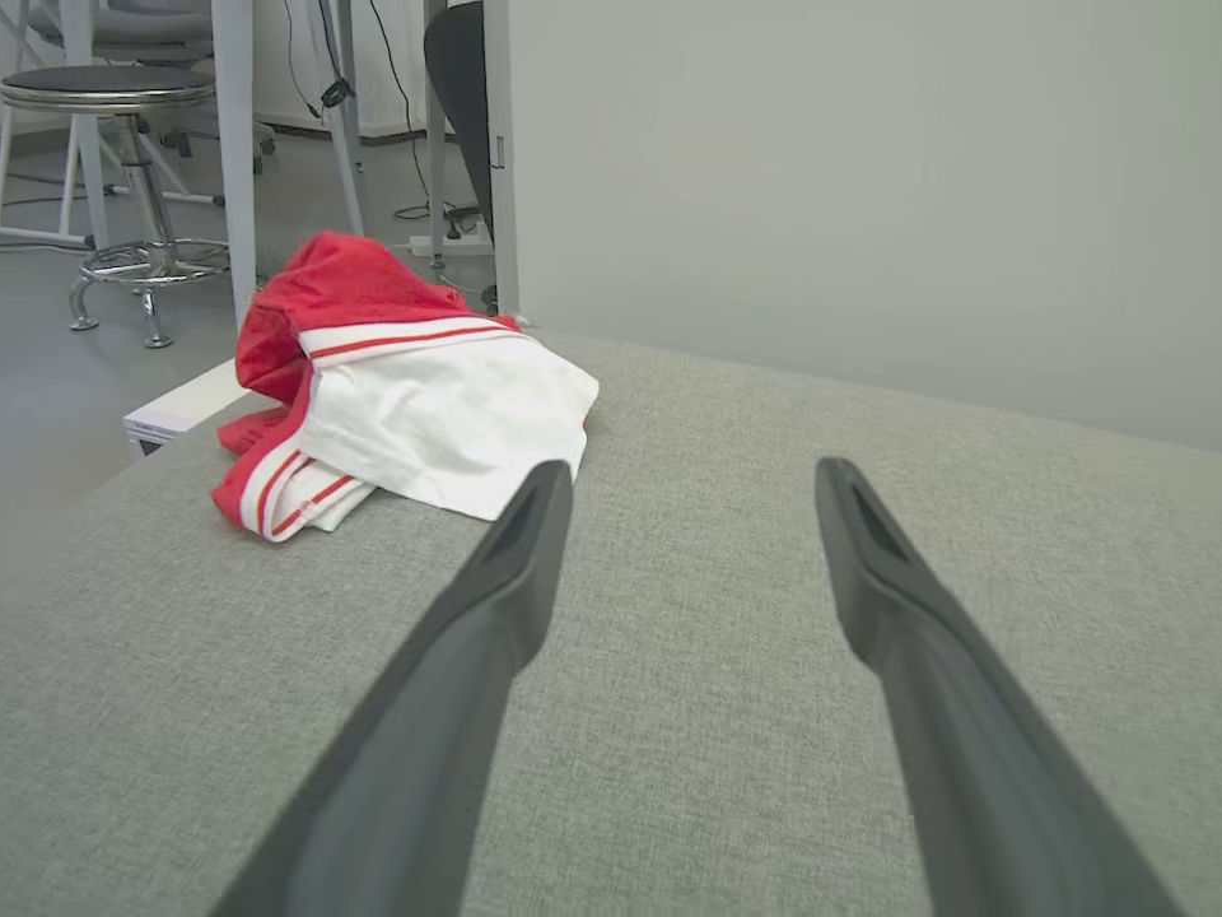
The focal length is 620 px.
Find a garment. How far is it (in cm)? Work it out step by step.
Position in the image: (434, 403)
Endpoints: (237, 372), (583, 445)
Size in pixels = sqrt((583 - 237)**2 + (445 - 372)**2) = 354 px
Real size ~ 18.1 cm
Distance = focal length * real size / size in pixels = 620 * 18.1 / 354 = 31.7 cm
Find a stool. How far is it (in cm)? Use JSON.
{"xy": [157, 263], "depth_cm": 122.8}
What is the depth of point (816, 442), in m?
0.384
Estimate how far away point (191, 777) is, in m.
0.197
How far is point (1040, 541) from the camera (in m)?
0.318
